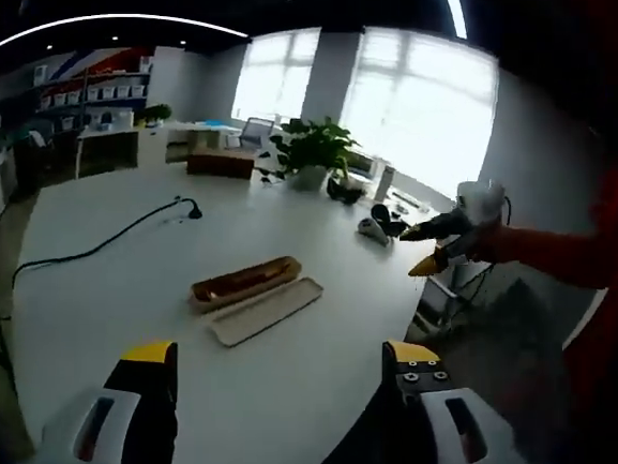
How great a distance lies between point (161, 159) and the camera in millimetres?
2402

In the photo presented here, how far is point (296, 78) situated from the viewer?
2.929 meters

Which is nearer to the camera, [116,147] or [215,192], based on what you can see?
[215,192]

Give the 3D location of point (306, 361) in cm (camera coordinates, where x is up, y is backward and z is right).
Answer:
(-19.7, -30.7, 0.0)

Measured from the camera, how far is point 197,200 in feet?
2.183

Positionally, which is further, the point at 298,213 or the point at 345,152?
the point at 345,152

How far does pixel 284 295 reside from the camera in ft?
1.380

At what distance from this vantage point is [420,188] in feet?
7.233

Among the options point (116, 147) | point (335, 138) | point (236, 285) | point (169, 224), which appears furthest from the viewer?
point (116, 147)

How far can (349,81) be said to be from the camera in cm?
236.2

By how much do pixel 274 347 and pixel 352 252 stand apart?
40.1 centimetres

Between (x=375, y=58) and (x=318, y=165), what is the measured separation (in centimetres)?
229.8

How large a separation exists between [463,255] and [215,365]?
15.55 inches

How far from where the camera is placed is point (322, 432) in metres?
0.208

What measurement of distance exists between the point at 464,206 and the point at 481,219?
3.4 cm

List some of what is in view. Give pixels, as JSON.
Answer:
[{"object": "red sleeve", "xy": [554, 255]}]

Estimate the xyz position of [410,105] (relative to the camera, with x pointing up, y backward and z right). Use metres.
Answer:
(1.413, -2.077, 1.169)

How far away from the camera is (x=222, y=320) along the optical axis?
1.062 feet
